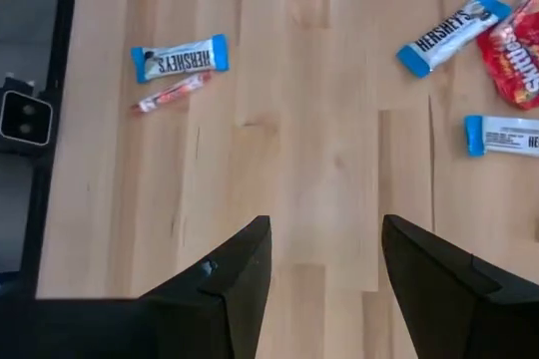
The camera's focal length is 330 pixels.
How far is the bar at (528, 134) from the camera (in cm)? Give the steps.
True size ≈ 2.8 cm
Endpoints: (527, 154), (529, 120)
Size in pixels = √((529 − 527)² + (154 − 120)²) = 34 px
Depth = focal length × true size / size in pixels = 330 × 2.8 / 34 = 27.2 cm
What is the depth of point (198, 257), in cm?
29.0
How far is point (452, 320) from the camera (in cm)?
6.8
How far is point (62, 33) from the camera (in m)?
0.34
